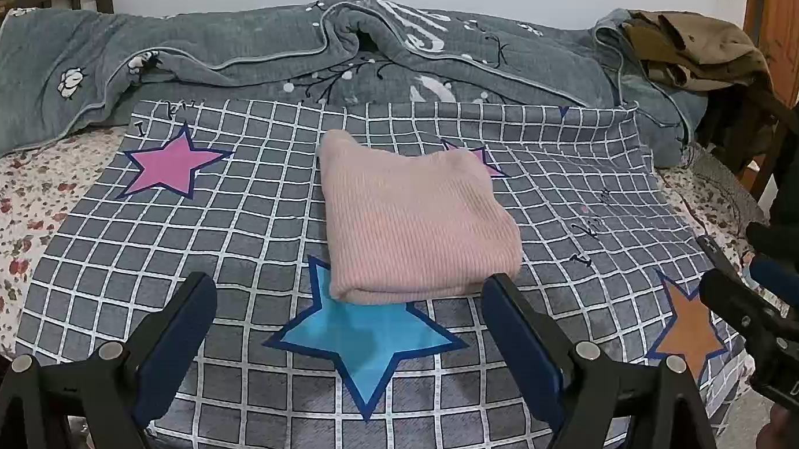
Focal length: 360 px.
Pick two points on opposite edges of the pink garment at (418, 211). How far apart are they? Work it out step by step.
Physical size ≈ 18.2 cm
Opposite edges: (326, 219), (499, 205)
Size in the image = sqrt((499 - 326)^2 + (219 - 205)^2) = 174 px
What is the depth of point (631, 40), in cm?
53.9
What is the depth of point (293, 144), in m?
0.577
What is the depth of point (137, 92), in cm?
59.8
